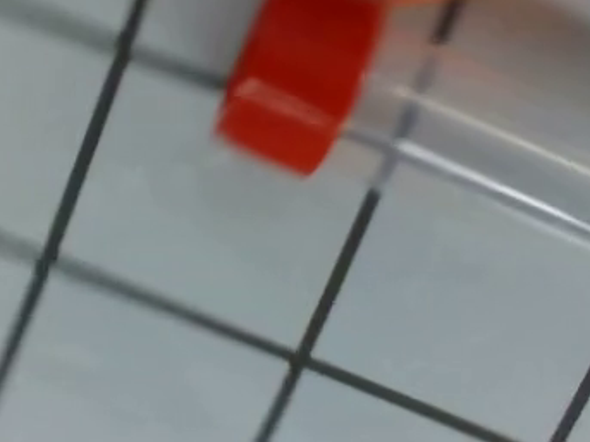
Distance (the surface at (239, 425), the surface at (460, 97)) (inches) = 3
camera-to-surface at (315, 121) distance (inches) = 6
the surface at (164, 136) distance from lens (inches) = 7
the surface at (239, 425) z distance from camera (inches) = 7
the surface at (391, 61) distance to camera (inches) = 7
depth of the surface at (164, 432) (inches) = 7
